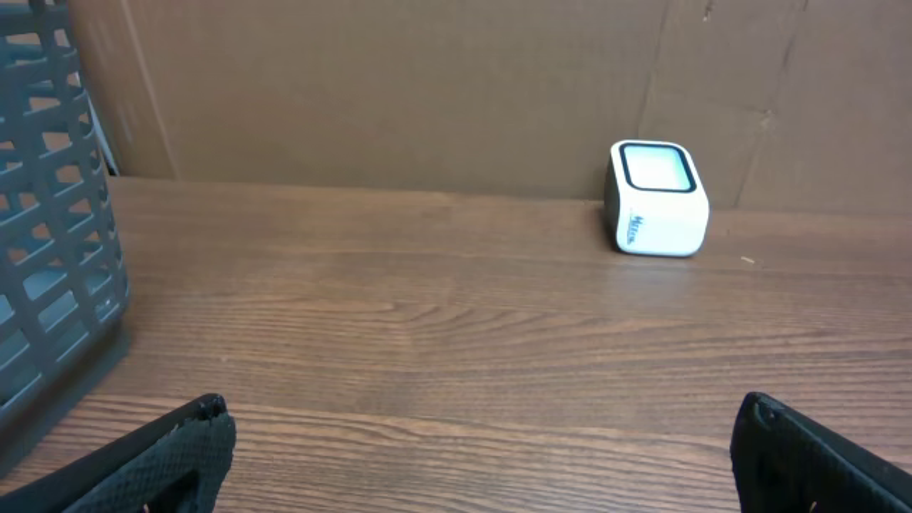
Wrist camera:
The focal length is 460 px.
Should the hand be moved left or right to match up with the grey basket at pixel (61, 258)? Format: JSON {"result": "left"}
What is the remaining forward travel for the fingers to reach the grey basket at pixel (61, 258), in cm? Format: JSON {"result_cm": 16.9}
